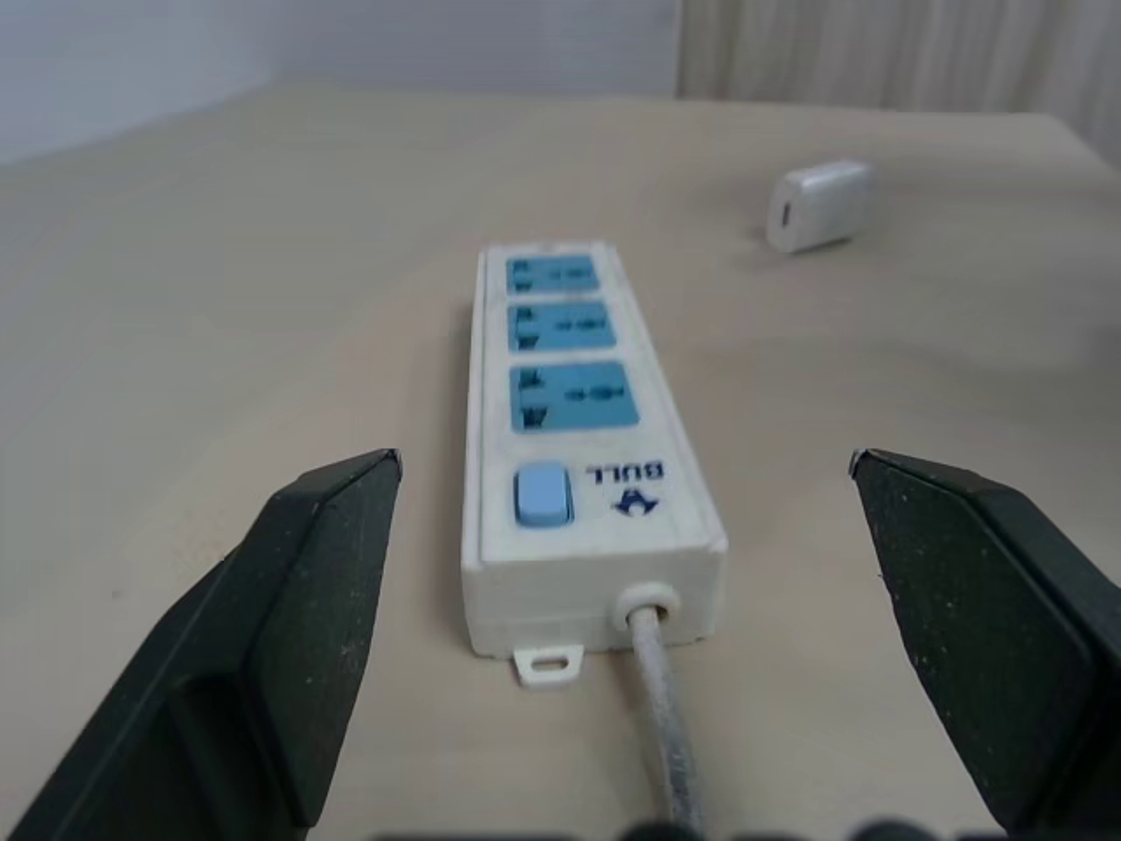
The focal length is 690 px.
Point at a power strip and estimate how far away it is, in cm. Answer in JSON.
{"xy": [592, 526], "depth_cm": 14.5}
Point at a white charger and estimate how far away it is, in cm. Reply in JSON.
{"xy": [818, 202], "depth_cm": 34.4}
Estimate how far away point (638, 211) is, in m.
0.417
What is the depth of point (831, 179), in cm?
34.1
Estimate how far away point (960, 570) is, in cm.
7.7
